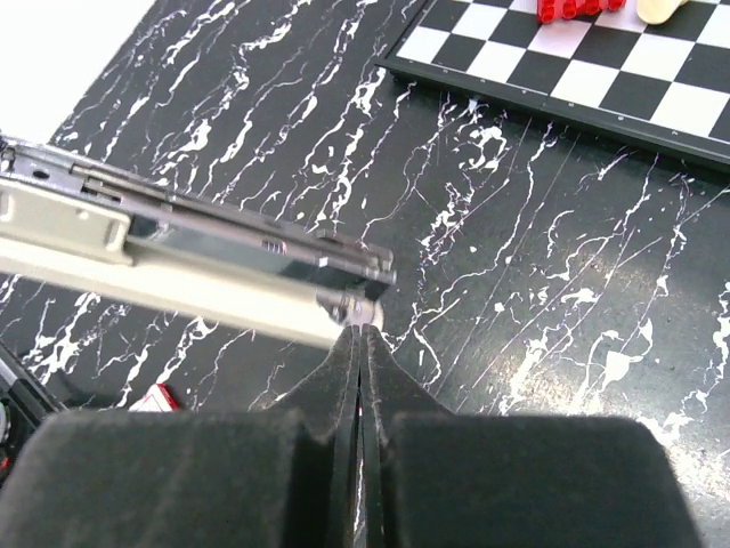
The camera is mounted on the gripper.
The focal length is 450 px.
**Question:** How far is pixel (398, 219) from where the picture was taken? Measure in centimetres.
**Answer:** It's 36.4 cm away.

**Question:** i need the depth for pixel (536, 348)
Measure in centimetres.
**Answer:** About 29.6 cm from the camera.

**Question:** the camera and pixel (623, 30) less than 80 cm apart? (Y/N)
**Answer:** Y.

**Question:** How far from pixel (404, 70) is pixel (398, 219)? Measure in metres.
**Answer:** 0.137 m or so.

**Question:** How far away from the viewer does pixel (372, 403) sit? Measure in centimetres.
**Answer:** I'd say 8.4 cm.

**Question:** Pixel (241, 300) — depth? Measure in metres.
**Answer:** 0.154 m or so.

